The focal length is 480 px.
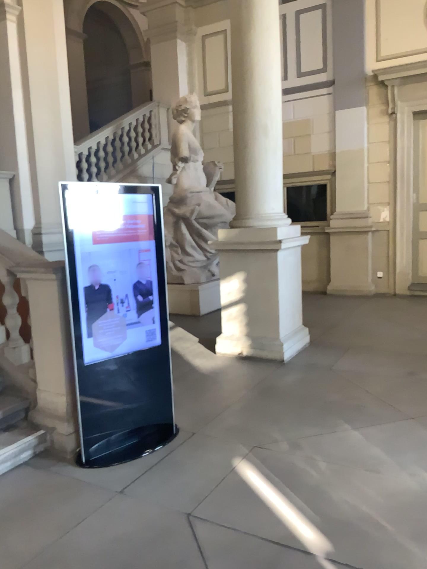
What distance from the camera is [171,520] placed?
246cm

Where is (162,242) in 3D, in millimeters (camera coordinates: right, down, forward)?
(-444, -318, 4203)

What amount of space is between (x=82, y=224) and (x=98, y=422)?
130cm

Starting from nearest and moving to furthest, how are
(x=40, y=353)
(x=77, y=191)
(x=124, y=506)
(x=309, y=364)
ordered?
1. (x=124, y=506)
2. (x=77, y=191)
3. (x=40, y=353)
4. (x=309, y=364)

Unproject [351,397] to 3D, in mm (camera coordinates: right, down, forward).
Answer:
(1165, 1004, 3992)

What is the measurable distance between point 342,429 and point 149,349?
1.50 metres

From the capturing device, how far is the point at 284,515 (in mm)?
2455

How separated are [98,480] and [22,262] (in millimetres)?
1577

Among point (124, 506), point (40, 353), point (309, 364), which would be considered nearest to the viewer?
point (124, 506)

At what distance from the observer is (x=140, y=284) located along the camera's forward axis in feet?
11.0

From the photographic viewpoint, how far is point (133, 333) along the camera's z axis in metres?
3.36

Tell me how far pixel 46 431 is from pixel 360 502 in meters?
2.12

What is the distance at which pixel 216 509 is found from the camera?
8.35 ft

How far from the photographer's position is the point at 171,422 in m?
3.46

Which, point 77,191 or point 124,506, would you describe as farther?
point 77,191

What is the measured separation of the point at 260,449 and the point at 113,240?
1713mm

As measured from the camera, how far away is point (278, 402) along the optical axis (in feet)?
13.1

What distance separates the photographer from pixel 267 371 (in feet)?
15.9

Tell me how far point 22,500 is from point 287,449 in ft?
5.40

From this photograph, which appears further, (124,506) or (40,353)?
(40,353)

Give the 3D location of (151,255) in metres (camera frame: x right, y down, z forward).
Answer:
(-0.44, -0.16, 3.38)

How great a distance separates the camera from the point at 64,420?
3303mm
